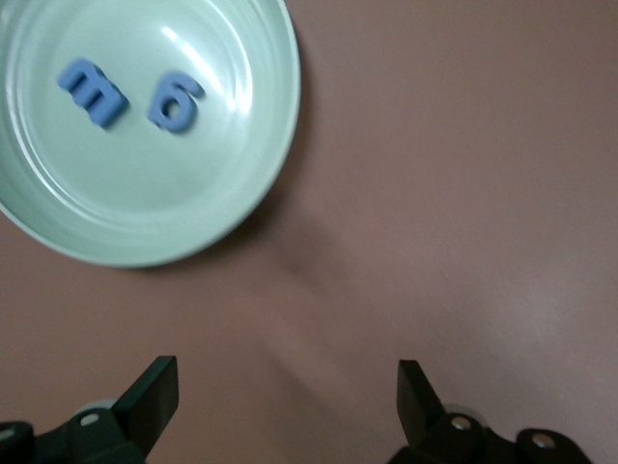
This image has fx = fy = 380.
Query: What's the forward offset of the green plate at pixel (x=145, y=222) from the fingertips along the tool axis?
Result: 2.7 inches
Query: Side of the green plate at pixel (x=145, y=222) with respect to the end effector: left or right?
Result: left
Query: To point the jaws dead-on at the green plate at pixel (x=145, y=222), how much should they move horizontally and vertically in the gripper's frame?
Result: left 3.6 inches; up 2.5 inches
